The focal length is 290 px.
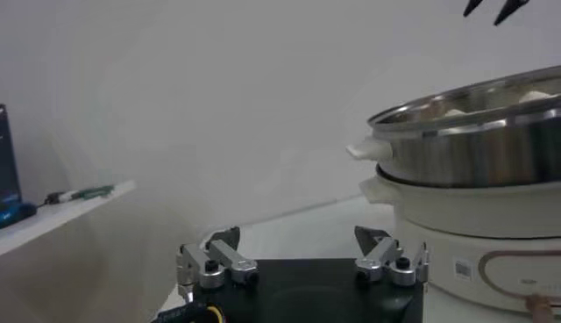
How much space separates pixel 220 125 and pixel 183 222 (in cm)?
28.2

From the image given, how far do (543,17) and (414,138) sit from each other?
0.671 metres

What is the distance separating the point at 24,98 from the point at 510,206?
99.2cm

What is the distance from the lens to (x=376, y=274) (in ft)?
0.497

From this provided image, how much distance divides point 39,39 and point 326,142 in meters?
0.741

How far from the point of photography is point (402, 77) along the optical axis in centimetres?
70.1

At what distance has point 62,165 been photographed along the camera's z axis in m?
0.747

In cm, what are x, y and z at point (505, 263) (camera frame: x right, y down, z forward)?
(21.6, 9.7, 27.7)

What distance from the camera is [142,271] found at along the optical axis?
2.626 feet

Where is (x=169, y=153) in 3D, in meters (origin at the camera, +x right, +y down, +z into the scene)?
(-0.293, -0.029, 0.740)

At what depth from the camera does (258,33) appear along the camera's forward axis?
2.251 feet

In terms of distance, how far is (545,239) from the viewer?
25.9 centimetres

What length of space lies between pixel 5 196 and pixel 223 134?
0.491 meters

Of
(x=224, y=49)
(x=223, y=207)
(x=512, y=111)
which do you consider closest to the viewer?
(x=512, y=111)

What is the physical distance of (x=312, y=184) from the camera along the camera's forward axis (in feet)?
2.474

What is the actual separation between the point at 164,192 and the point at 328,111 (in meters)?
0.475

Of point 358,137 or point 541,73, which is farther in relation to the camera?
point 358,137

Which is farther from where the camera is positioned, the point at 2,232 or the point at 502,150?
the point at 2,232

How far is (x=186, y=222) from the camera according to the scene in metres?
0.774

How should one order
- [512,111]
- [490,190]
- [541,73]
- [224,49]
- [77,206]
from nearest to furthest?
[512,111], [490,190], [541,73], [77,206], [224,49]

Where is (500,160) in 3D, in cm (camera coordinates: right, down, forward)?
(19.4, -0.4, 25.4)

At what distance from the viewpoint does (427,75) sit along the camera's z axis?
27.54 inches

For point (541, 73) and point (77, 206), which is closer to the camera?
point (541, 73)
